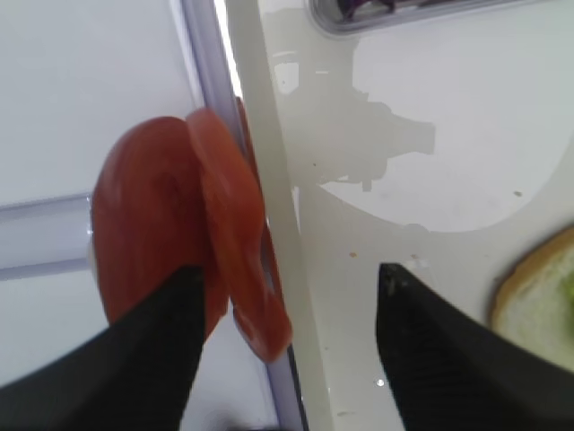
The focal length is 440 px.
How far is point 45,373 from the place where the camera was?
0.225ft

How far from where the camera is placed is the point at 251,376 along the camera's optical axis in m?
0.22

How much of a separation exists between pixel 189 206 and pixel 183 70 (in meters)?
0.06

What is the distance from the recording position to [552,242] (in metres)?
0.18

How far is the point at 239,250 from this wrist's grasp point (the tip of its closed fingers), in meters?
0.02

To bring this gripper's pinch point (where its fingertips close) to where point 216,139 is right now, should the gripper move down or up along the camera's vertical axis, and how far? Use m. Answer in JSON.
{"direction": "up", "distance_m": 0.044}

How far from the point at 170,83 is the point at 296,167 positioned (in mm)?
60

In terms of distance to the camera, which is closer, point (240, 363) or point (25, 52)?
point (25, 52)

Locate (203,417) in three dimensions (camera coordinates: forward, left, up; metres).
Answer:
(0.232, 0.045, -0.116)

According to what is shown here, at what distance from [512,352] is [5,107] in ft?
0.65

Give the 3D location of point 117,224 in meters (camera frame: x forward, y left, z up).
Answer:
(0.127, 0.049, -0.008)

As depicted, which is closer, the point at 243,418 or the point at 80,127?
the point at 80,127

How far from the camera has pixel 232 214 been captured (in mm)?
126

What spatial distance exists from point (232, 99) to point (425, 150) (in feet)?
0.26

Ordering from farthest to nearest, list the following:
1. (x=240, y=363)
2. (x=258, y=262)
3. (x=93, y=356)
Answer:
(x=240, y=363), (x=258, y=262), (x=93, y=356)

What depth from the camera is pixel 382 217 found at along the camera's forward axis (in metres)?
0.18

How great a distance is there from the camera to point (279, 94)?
171 mm

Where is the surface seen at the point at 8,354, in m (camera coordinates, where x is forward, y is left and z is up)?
(0.226, 0.143, -0.081)

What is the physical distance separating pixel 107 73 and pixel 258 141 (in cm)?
6.6

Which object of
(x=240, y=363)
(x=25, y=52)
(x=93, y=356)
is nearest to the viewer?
(x=93, y=356)

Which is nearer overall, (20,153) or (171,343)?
(171,343)

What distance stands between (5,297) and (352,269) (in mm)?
167

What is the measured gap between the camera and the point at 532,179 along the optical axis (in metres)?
0.17

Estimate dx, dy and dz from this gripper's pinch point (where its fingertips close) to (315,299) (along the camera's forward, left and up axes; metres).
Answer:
(0.080, -0.011, -0.020)

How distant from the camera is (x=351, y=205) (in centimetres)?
18.4

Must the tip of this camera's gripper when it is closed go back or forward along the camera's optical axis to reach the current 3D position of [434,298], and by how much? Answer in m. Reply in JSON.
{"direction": "back", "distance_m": 0.025}

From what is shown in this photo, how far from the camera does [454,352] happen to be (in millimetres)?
74
